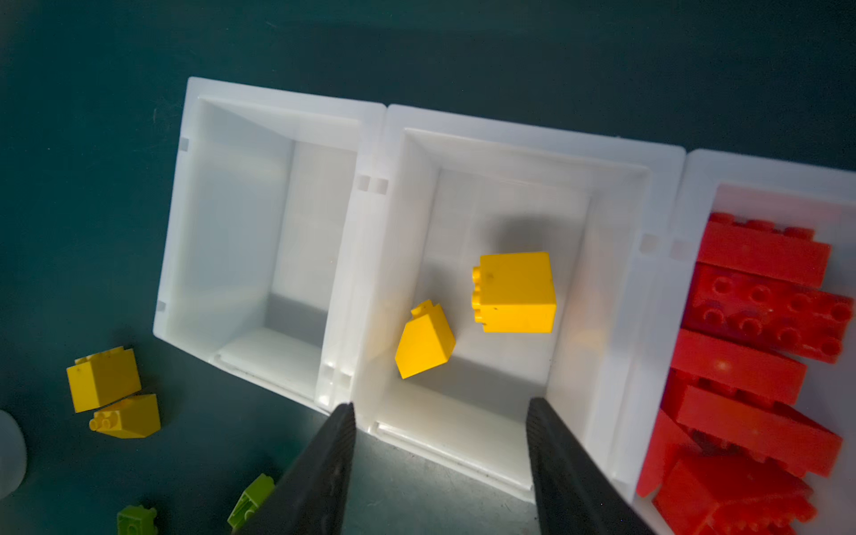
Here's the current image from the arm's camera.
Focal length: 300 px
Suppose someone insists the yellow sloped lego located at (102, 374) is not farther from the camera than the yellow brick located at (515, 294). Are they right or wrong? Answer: wrong
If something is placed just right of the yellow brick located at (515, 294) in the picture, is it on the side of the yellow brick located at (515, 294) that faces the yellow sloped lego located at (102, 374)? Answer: no
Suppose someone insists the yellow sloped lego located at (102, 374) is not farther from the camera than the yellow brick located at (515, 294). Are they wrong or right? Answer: wrong
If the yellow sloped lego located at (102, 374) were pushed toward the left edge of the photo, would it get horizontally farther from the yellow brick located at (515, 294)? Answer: yes
